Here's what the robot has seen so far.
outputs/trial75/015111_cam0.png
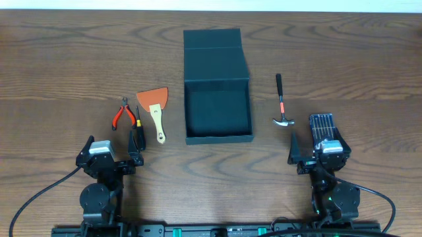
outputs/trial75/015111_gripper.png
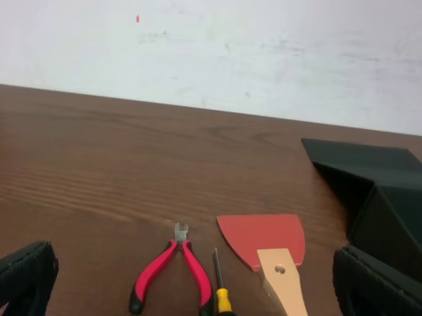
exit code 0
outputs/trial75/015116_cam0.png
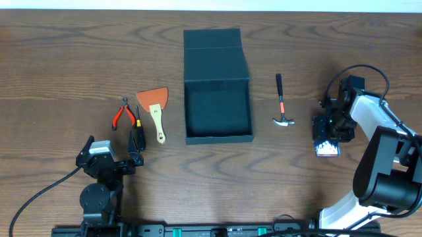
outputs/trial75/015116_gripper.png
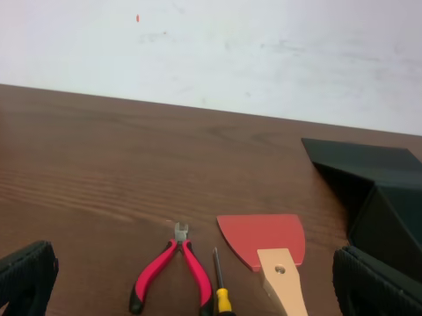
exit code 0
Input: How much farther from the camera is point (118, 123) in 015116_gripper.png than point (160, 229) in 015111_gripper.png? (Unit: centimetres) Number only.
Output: 21.0
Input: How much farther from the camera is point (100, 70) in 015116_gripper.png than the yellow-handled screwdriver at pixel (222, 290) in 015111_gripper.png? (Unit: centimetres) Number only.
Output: 35.9
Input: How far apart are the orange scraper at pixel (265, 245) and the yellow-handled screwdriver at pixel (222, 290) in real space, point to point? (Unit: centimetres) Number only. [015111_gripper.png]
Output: 7.1
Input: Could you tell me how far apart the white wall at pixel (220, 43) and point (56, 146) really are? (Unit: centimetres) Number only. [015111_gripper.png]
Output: 35.0
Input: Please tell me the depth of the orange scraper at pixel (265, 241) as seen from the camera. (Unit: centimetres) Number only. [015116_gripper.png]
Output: 30.7
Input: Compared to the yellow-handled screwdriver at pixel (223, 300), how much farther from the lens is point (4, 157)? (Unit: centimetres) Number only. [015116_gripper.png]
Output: 16.4
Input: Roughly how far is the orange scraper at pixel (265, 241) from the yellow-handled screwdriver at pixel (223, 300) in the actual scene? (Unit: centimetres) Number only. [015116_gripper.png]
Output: 8.4
